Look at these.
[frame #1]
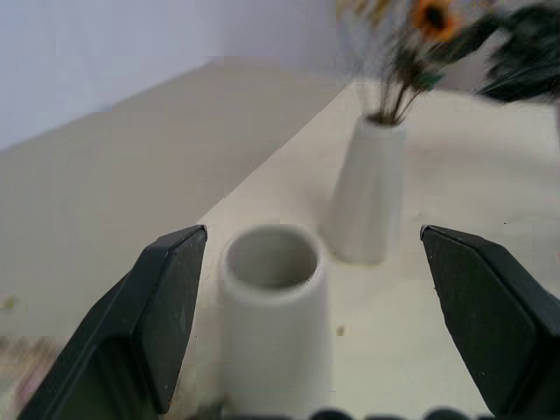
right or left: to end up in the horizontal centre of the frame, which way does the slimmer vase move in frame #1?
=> Left
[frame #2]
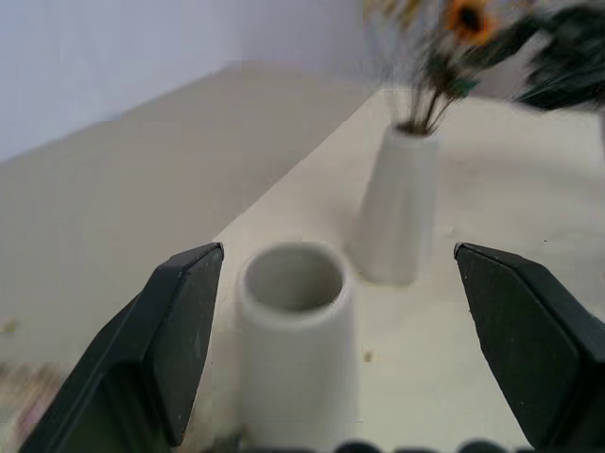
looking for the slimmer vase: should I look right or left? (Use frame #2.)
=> Right
